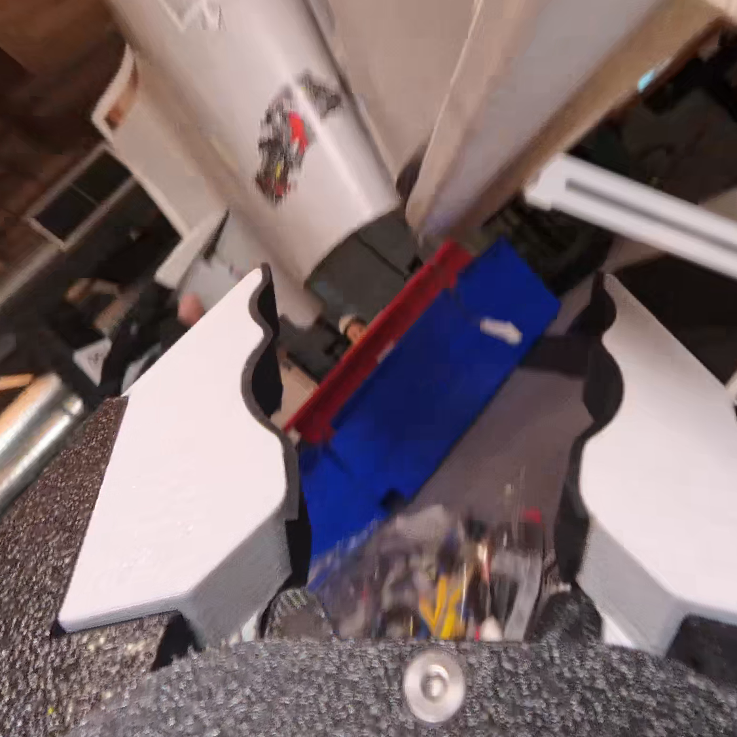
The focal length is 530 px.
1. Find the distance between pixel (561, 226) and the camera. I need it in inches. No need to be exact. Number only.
76
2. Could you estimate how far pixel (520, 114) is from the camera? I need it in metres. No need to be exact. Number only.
0.10
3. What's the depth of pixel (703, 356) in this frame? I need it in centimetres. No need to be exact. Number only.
26
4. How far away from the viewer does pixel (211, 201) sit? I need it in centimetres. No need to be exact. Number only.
37
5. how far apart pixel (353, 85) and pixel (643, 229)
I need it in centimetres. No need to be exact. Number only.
13
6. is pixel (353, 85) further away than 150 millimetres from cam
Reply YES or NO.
YES
